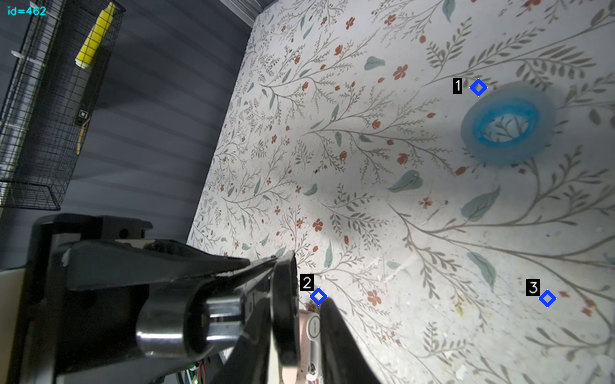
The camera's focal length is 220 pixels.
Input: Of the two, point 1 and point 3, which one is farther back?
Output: point 1
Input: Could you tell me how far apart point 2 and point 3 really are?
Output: approximately 0.195 metres
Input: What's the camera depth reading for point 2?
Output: approximately 0.267 metres
